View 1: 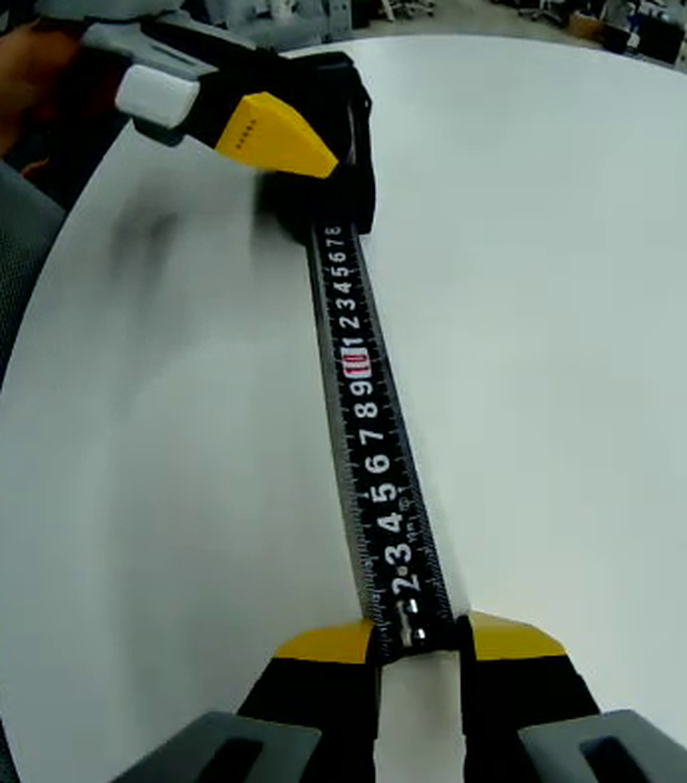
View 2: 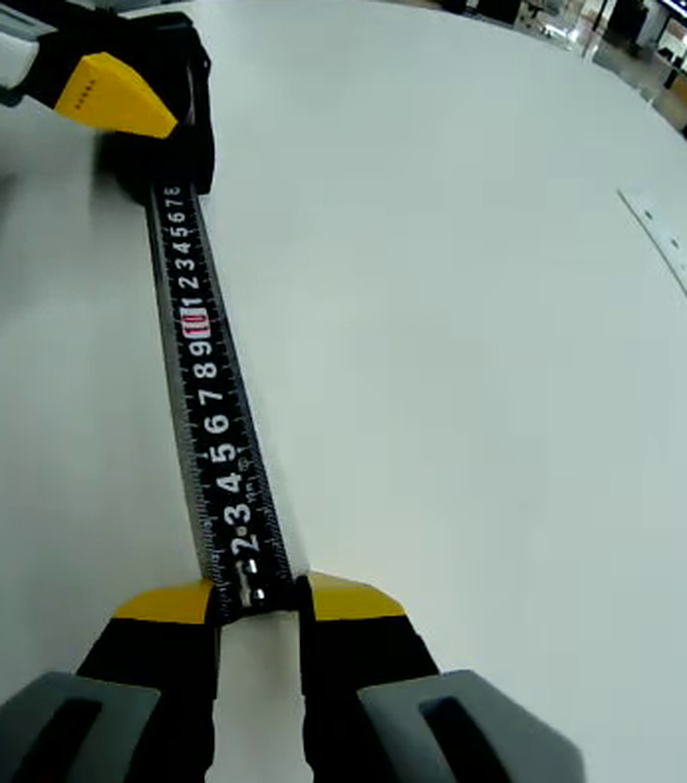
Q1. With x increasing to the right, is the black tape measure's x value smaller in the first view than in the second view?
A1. no

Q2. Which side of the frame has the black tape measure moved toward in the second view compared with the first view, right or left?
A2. left

